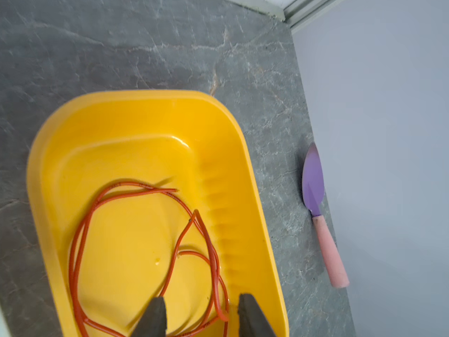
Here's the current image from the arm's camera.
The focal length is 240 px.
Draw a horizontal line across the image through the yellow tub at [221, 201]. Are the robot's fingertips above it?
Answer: no
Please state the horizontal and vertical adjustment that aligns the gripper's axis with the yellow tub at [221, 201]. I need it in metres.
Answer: 0.026 right, then 0.041 down
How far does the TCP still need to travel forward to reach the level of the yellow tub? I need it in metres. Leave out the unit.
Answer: 0.139
